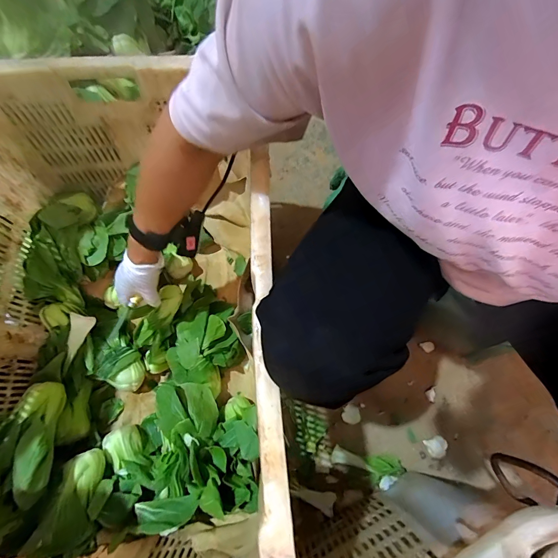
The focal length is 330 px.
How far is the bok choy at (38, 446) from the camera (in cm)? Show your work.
Endpoints: (46, 381), (18, 508)
Real span ≈ 19.5 cm
Span in the image = sqrt((46 - 18)^2 + (508 - 381)^2) = 130 px
Distance = focal length * real span / span in the image = 330 * 19.5 / 130 = 49.5 cm
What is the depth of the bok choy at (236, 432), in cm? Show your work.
Endpoints: (240, 394), (241, 459)
Real span ≈ 10.6 cm
Span in the image = sqrt((241 - 240)^2 + (459 - 394)^2) = 65 px
Distance = focal length * real span / span in the image = 330 * 10.6 / 65 = 53.8 cm
